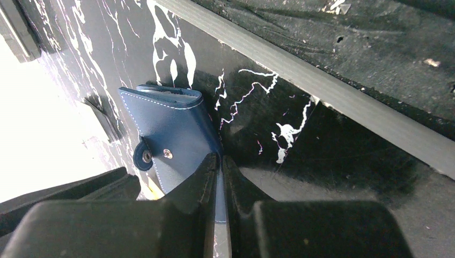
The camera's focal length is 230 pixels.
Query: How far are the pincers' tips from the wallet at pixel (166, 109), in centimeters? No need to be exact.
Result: The fingertips are 5 centimeters from the wallet at pixel (166, 109).
